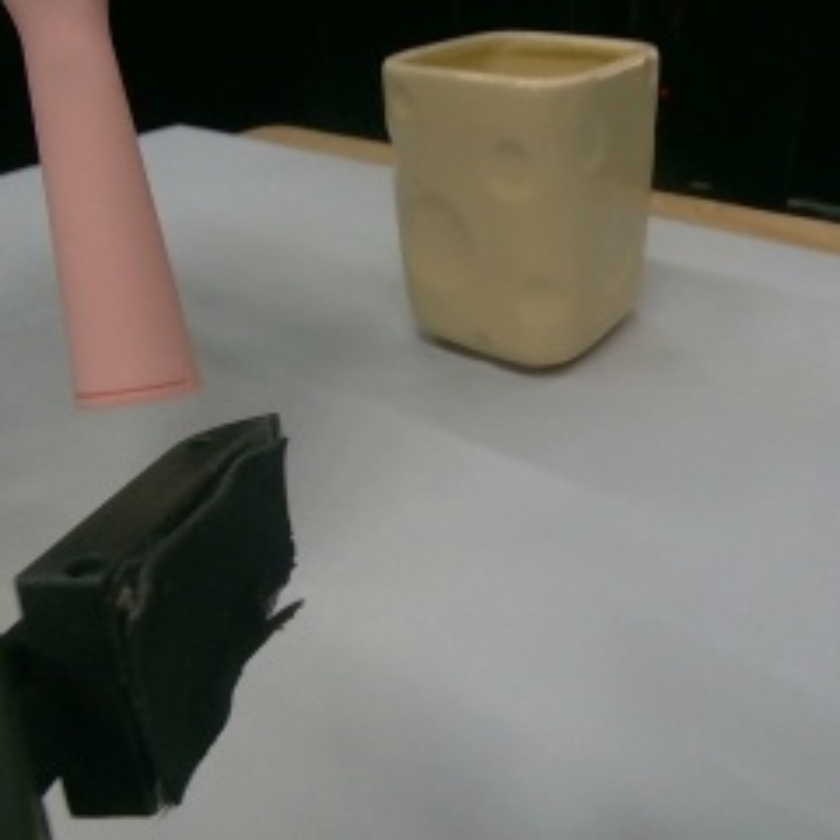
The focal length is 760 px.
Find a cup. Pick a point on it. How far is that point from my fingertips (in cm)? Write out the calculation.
Where the fingertips would meet: at (580, 464), depth ≈ 11.2 cm
Cup: at (519, 106), depth ≈ 24.2 cm
Ahead = object depth − fingertip depth = 24.2 − 11.2 = 13.0 cm
Right of the fingertips ≈ -0.9 cm
Down from the fingertips ≈ -10.6 cm
Total distance = √(ahead² + right² + down²) = √(13.0² + (-0.9)² + (-10.6)²) = 16.8 cm
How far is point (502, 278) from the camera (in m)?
0.278
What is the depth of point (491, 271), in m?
0.278
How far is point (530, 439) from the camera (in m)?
0.269
